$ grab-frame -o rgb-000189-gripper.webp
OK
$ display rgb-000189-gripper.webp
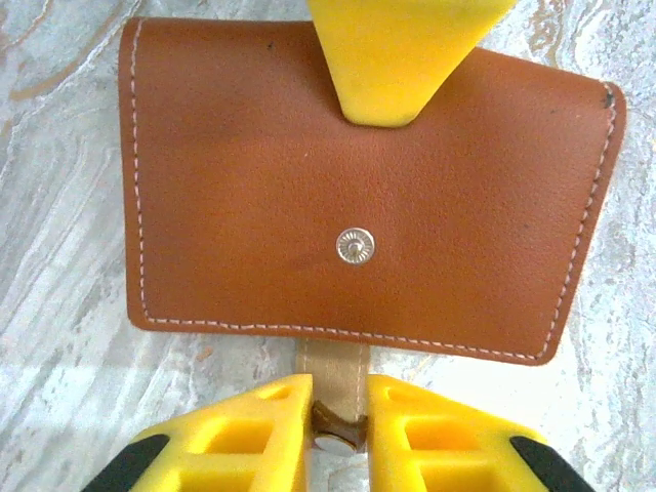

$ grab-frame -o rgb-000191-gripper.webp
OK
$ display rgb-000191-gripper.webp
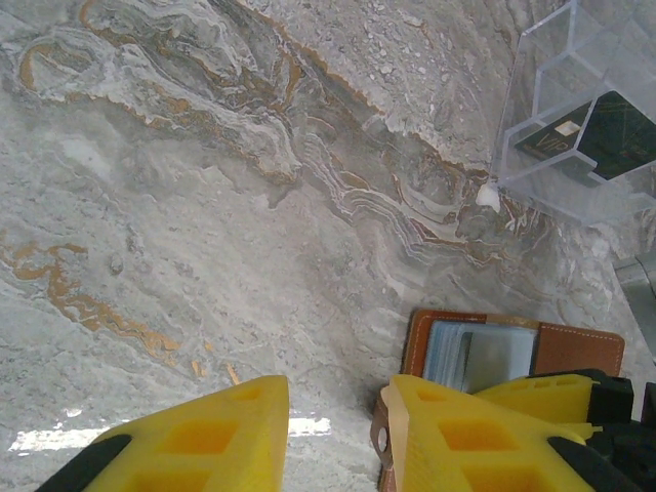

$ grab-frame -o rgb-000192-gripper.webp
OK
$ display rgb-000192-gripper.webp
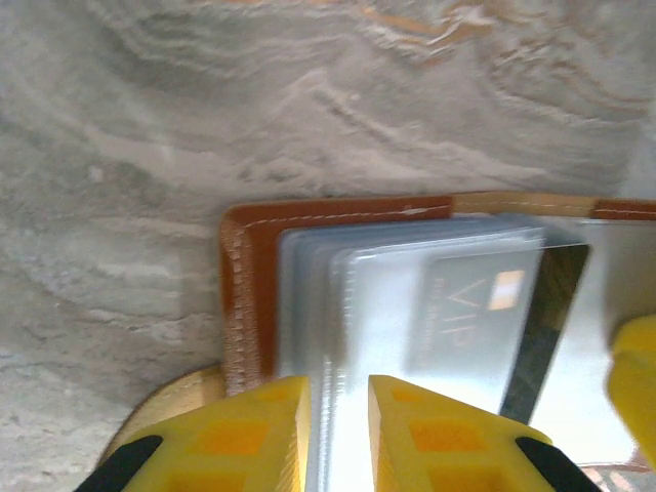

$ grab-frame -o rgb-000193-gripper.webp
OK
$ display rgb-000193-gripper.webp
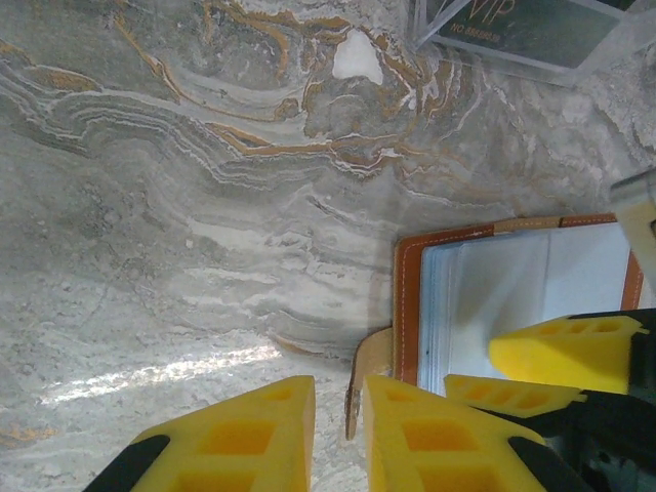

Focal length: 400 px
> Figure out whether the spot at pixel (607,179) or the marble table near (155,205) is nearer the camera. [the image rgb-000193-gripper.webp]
the marble table near (155,205)
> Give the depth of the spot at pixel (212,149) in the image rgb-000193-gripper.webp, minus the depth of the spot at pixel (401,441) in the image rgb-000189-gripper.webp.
6.9 centimeters
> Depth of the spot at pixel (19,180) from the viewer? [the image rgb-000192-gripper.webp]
about 7.0 centimeters
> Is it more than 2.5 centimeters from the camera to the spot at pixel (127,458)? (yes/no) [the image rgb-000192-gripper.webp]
yes
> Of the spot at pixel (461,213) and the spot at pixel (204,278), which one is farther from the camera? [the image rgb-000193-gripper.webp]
the spot at pixel (461,213)
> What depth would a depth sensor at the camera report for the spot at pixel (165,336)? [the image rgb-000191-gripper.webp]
about 15.4 centimeters
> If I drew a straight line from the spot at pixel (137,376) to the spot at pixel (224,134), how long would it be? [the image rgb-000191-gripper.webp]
about 9.8 centimeters
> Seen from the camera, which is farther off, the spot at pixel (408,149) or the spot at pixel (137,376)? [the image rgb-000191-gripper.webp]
the spot at pixel (408,149)
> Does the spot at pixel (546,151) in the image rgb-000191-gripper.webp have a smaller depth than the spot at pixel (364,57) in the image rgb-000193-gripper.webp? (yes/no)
no
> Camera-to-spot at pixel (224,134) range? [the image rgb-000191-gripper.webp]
about 15.7 centimeters
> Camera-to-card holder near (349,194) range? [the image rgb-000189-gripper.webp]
about 8.9 centimeters
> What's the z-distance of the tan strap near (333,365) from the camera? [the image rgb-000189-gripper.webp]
about 10.4 centimeters
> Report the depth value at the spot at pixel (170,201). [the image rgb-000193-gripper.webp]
about 12.9 centimeters
